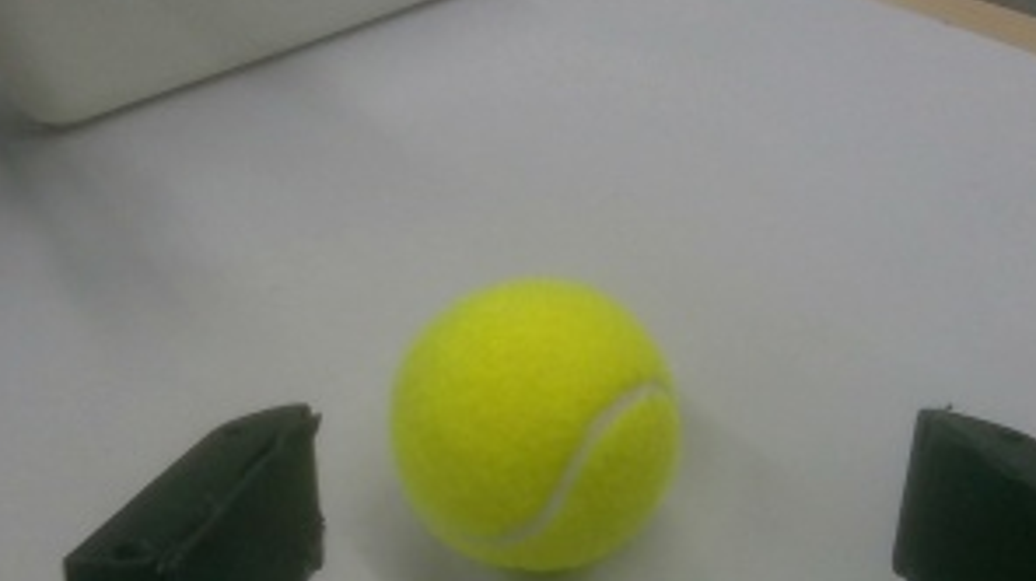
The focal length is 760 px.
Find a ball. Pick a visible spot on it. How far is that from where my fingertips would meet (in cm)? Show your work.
Where the fingertips would meet: at (597, 453), depth ~ 11.2 cm
Ball: at (537, 425), depth ~ 14.9 cm
Forward = object depth - fingertip depth = 14.9 - 11.2 = 3.7 cm
Right of the fingertips ~ -0.9 cm
Down from the fingertips ~ -0.3 cm
Distance = sqrt(forward**2 + right**2 + down**2) = sqrt(3.7**2 + (-0.9)**2 + (-0.3)**2) = 3.8 cm
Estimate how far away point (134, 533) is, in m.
0.067
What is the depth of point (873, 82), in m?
0.352
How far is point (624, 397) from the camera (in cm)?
15.5
